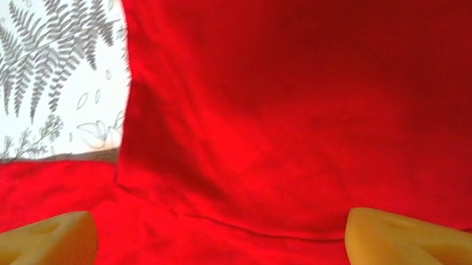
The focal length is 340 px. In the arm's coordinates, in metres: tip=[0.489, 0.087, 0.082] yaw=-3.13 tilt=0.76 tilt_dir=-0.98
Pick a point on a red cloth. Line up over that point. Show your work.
Red cloth: pixel (309, 35)
Where the gripper would land: (285, 199)
Offset right in the picture: about 0.017 m
Offset up in the picture: about 0.071 m
Picture right, in the arm's axes = (cos(yaw), sin(yaw)) = (cos(-3.13), sin(-3.13)) = (-1.000, -0.012)
Picture up, in the arm's axes = (-sin(yaw), cos(yaw)) = (0.012, -1.000)
Move = offset right * picture right + offset up * picture up = 0.017 * (-1.000, -0.012) + 0.071 * (0.012, -1.000) = (-0.016, -0.071) m
Target = tip + move = (0.489, 0.087) + (-0.016, -0.071) = (0.473, 0.016) m
Length of the move = sqrt((-0.016)^2 + (-0.071)^2) = 0.073 m
Lined up before the move (within 0.02 m)? 0.073 >= 0.02, so no
